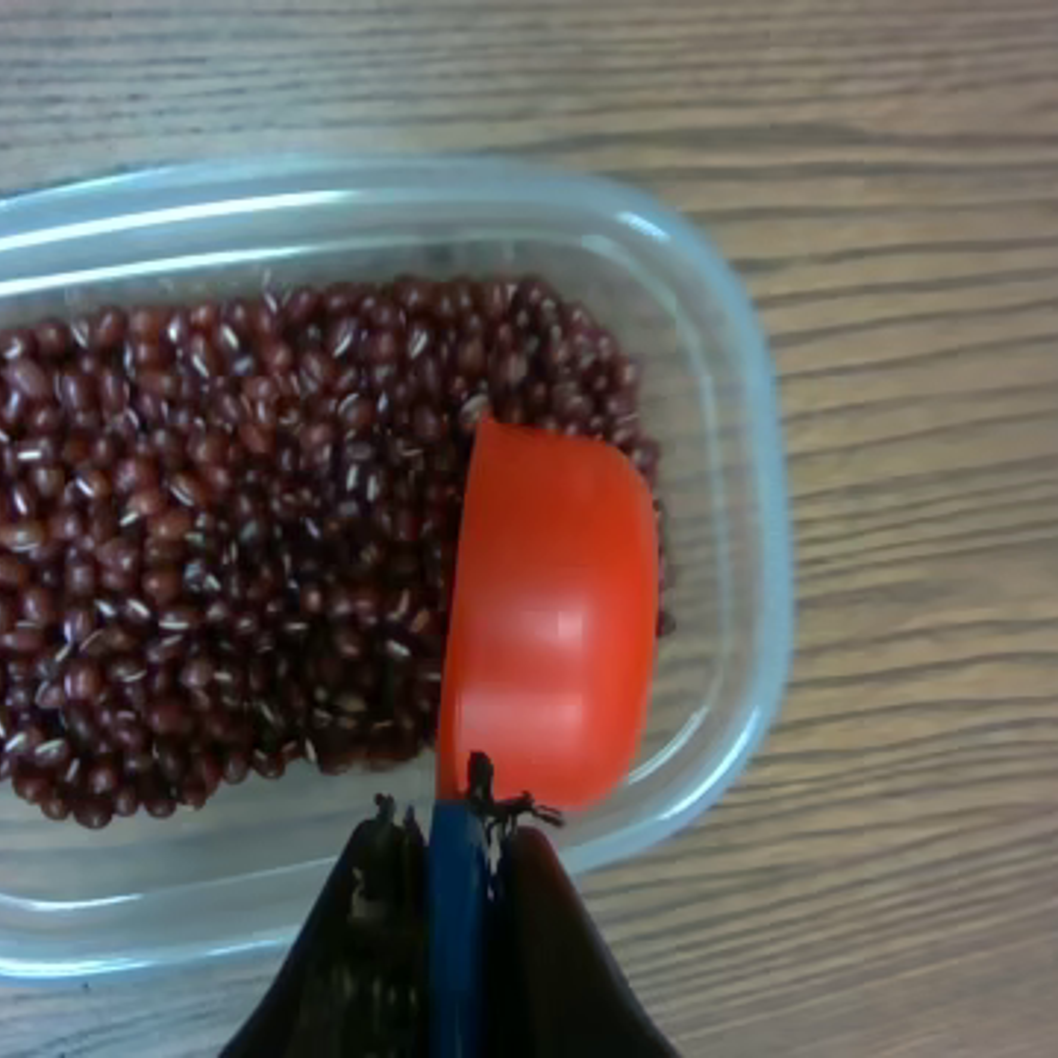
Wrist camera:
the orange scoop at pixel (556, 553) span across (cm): 2.9
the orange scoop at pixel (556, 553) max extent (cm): 5.3
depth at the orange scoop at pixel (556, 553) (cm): 13.4
